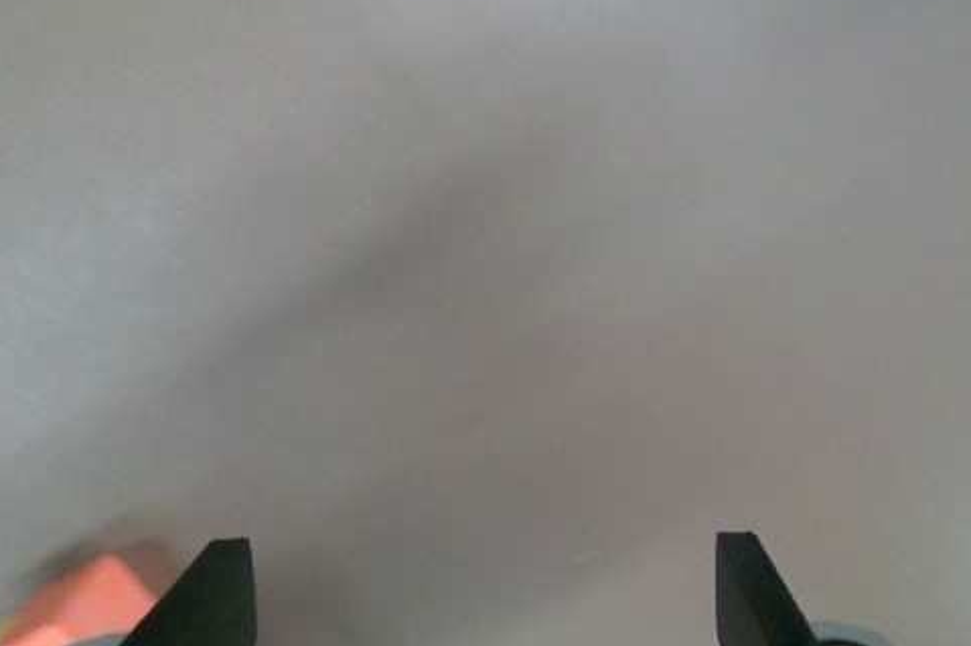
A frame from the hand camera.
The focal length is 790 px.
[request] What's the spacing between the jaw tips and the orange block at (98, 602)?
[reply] Roughly 39.1 cm.
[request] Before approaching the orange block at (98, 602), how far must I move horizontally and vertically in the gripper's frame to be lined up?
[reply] 23.7 cm left, 16.5 cm down.
